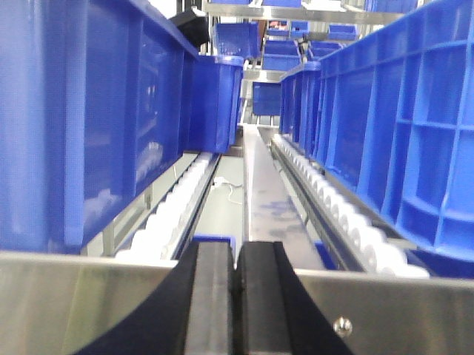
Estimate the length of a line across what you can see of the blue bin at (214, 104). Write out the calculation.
Actual size: about 16.9 cm
Endpoints: (211, 152), (219, 56)
Apparent size = sqrt((219 - 211)^2 + (152 - 56)^2) = 96 px
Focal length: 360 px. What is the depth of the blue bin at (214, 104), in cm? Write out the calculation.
Distance = focal length * actual size / apparent size = 360 * 16.9 / 96 = 63.4 cm
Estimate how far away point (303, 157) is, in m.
0.66
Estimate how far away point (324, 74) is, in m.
0.54
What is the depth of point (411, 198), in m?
0.26
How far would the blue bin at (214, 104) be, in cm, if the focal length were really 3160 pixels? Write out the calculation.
Distance = focal length * actual size / apparent size = 3160 * 16.9 / 96 = 556.3 cm
